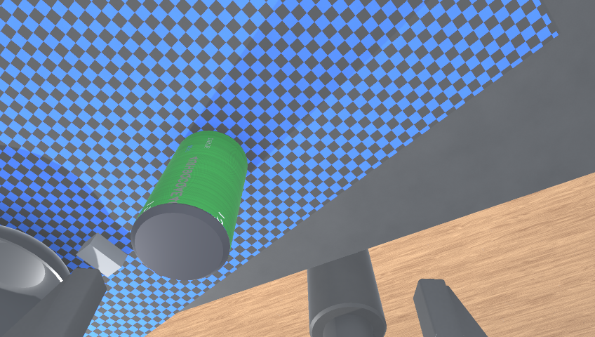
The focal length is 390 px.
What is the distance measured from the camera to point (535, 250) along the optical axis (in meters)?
1.366

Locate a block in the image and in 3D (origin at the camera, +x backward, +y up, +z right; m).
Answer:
(102, 255), at (-0.398, -0.088, -0.198)

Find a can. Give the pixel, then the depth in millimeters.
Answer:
[193, 208], 249 millimeters

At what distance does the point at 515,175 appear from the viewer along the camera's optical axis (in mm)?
377

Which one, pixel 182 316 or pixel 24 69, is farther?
pixel 182 316

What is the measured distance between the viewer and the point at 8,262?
42.1 centimetres

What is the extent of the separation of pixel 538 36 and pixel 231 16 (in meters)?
0.244

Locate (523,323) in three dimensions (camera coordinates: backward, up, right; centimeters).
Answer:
(-154.8, -60.9, 88.9)

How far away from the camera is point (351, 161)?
0.368 meters

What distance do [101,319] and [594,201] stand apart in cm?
143.5

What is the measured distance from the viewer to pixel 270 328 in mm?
1553

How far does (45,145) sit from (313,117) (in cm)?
24.5

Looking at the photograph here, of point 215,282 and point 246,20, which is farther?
point 215,282

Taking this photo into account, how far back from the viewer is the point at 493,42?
0.315 metres

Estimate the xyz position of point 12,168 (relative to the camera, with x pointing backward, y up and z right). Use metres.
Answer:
(-0.369, 0.000, -0.268)

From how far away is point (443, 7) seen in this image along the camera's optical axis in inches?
11.90

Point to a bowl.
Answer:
(24, 274)

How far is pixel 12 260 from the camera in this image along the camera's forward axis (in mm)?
419

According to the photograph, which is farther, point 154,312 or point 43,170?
point 154,312

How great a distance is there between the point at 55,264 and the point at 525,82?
0.460 meters
